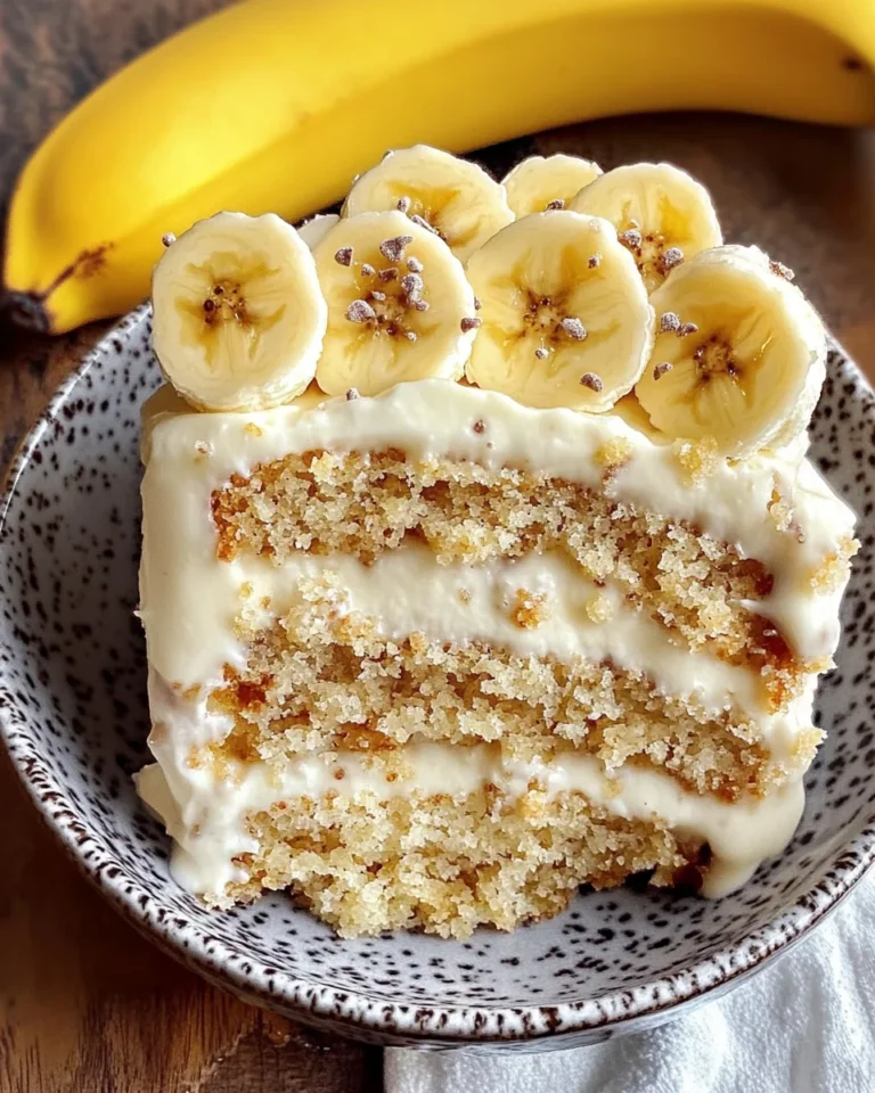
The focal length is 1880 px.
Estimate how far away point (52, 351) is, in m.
0.385
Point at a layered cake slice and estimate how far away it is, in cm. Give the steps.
Location: (481, 553)
Edges: (413, 923), (544, 161)
Size in pixels = √((544 − 413)² + (923 − 161)²) = 773 px
Real size ≈ 12.0 cm
Depth = focal length × real size / size in pixels = 1880 × 12.0 / 773 = 29.2 cm
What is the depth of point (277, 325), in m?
0.282
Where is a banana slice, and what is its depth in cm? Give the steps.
Location: (734, 353)
Edges: (729, 246), (736, 455)
Size in pixels = √((736 − 729)² + (455 − 246)²) = 209 px
Real size ≈ 3.2 cm
Depth = focal length × real size / size in pixels = 1880 × 3.2 / 209 = 28.8 cm
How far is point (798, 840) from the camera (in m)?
0.306
